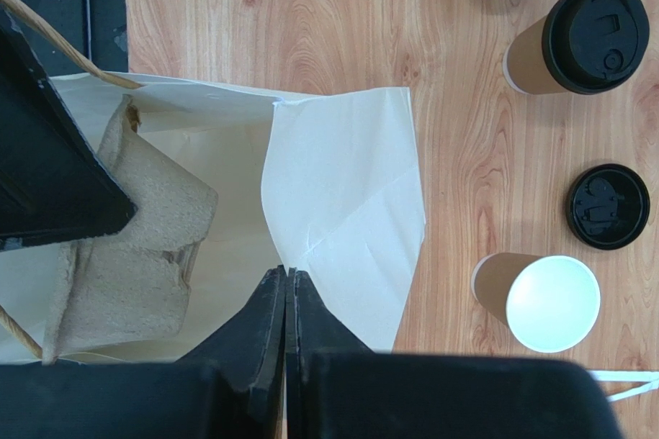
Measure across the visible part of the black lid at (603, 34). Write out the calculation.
Actual size ≈ 8.4 cm
Edges: (544, 55), (647, 20)
Size in pixels = √((647 − 544)² + (55 − 20)²) = 109 px
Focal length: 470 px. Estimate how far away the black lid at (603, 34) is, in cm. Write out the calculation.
Depth = focal length × actual size ÷ size in pixels = 470 × 8.4 ÷ 109 = 36.2 cm
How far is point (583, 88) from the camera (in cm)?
38.9
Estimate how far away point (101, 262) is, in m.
0.16
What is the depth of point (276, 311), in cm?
10.6
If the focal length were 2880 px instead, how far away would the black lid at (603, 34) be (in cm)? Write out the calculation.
Depth = focal length × actual size ÷ size in pixels = 2880 × 8.4 ÷ 109 = 221.9 cm
